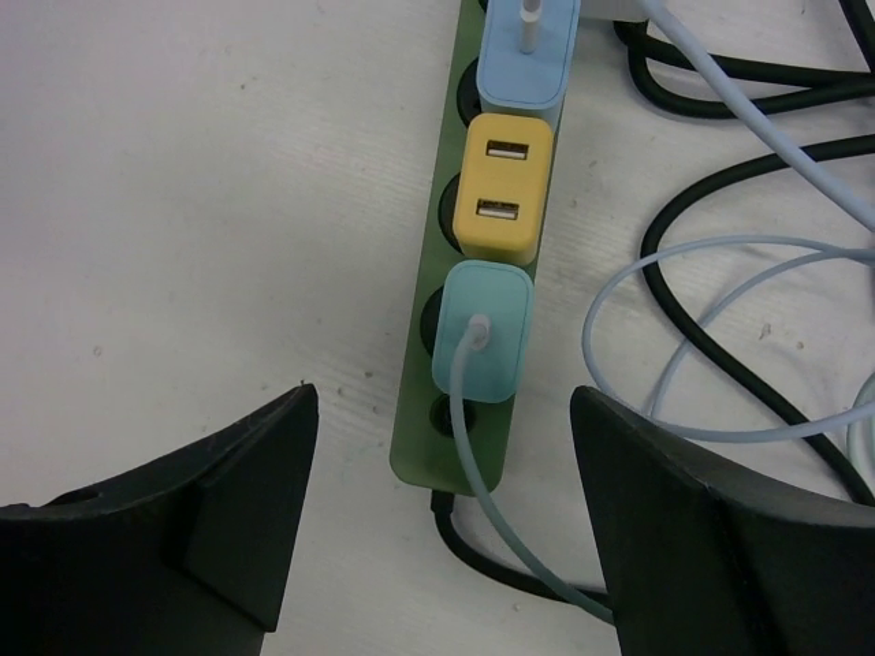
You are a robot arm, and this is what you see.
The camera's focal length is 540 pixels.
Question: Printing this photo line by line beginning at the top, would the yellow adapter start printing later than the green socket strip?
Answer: no

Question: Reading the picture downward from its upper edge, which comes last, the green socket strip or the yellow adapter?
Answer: the green socket strip

